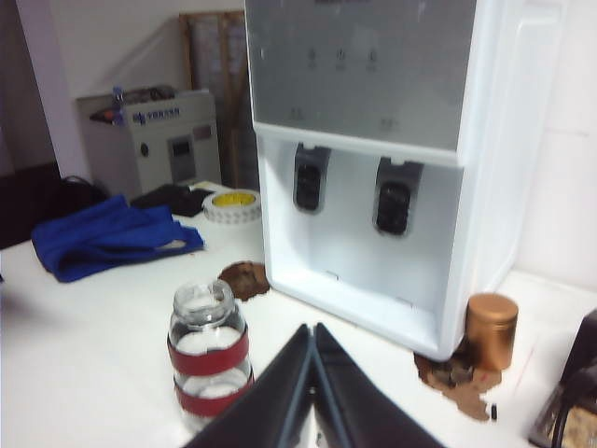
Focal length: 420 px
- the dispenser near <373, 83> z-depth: 34.4 cm
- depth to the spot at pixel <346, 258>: 50.4 cm
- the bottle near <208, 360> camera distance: 31.3 cm
